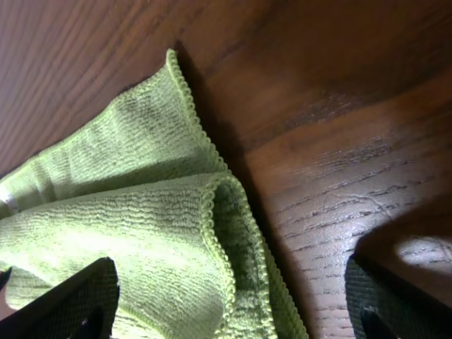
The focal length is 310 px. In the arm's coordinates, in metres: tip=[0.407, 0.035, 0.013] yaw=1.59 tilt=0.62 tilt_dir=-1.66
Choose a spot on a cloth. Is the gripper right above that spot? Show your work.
Cloth: at (128, 194)
Going straight down, the gripper lands at: (252, 252)
Error right in the picture ≈ -0.057 m
Error up in the picture ≈ 0.010 m
Picture right, in the arm's axes = (cos(yaw), sin(yaw)) = (cos(1.59), sin(1.59)) = (-0.019, 1.000)
Picture up, in the arm's axes = (-sin(yaw), cos(yaw)) = (-1.000, -0.019)
Move = error right · picture right + error up · picture up = -0.057 · (-0.019, 1.000) + 0.010 · (-1.000, -0.019) = (-0.009, -0.057) m
New position = tip + move = (0.407, 0.035) + (-0.009, -0.057) = (0.398, -0.022) m
Distance to move = √((-0.009)² + (-0.057)²) = 0.058 m
Lined up (within 0.02 m)? 0.058 ≥ 0.02, so no
